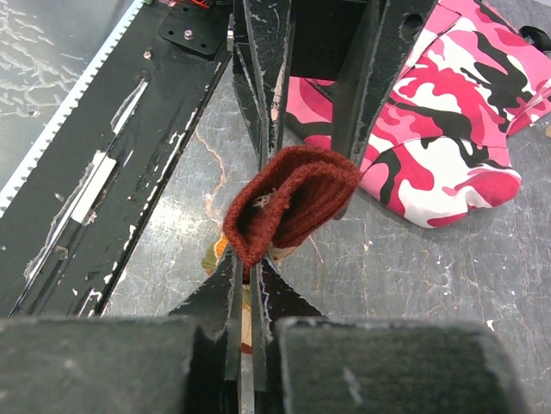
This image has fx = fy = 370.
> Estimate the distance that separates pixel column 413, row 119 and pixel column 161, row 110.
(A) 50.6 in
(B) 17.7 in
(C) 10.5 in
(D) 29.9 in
(C) 10.5 in
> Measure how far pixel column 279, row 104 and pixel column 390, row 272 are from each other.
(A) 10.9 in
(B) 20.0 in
(A) 10.9 in
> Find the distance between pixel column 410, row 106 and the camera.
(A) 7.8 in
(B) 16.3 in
(B) 16.3 in
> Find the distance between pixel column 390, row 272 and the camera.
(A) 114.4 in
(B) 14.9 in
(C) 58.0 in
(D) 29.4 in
(B) 14.9 in
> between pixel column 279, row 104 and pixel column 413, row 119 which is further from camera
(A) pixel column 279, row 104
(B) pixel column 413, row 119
(B) pixel column 413, row 119
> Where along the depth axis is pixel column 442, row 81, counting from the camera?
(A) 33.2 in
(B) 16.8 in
(B) 16.8 in
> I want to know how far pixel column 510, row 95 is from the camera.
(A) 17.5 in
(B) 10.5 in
(A) 17.5 in
